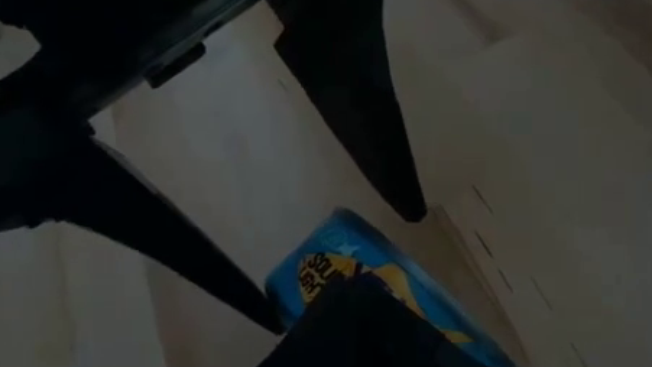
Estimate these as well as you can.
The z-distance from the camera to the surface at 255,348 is 20 cm.
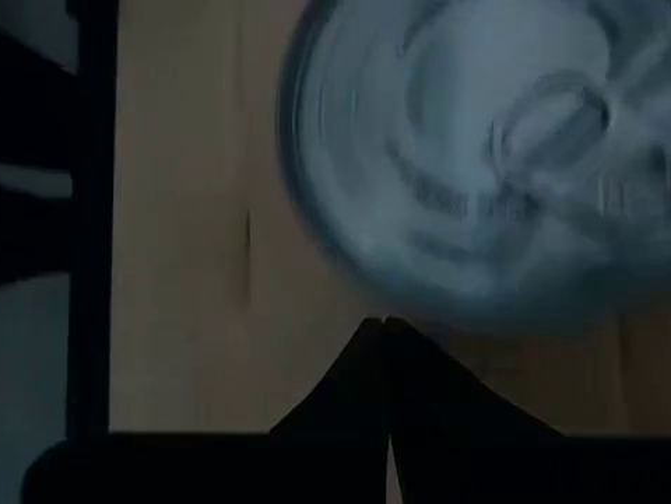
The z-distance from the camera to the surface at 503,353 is 11 cm.
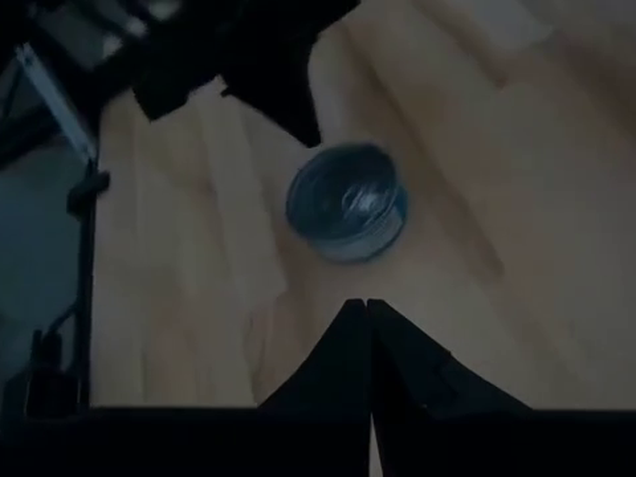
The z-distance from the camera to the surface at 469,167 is 31 cm.
